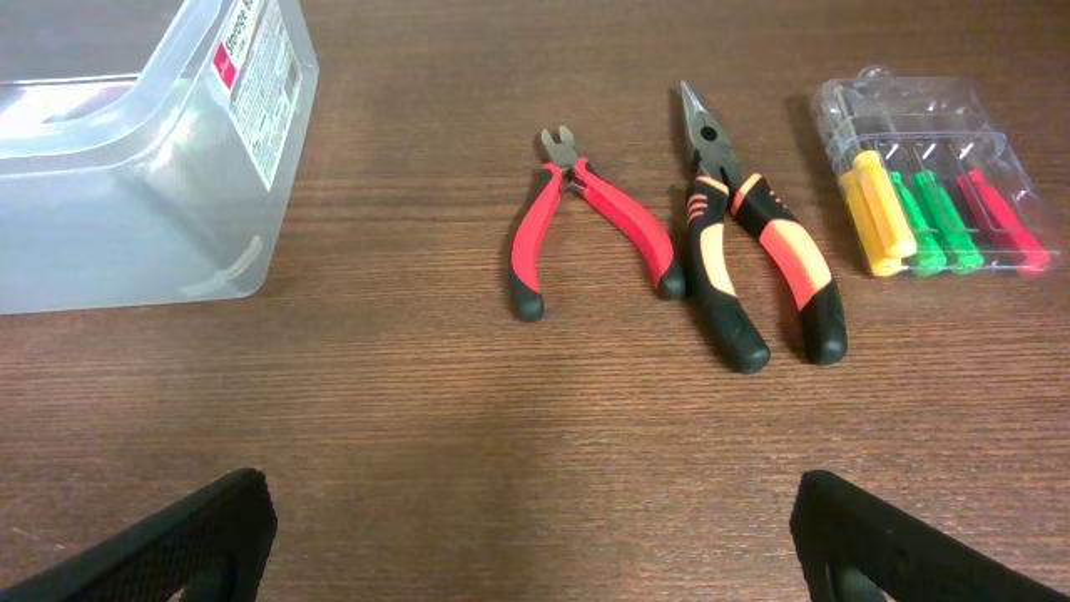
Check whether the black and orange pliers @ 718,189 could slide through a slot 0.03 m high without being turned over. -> Yep.
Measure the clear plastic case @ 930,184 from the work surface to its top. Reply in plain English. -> I'd say 0.025 m.
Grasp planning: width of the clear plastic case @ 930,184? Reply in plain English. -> Around 0.076 m across.
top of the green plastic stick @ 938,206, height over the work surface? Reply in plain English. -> Its top is 0.019 m up.
